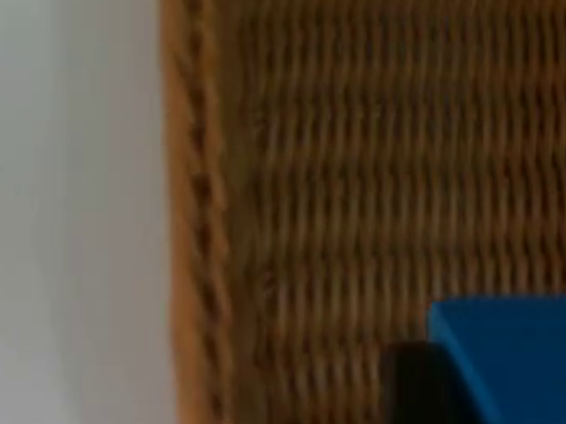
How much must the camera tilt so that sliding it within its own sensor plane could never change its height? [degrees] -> approx. 18 degrees
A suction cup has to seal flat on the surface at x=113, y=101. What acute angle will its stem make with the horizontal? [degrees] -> approx. 90 degrees
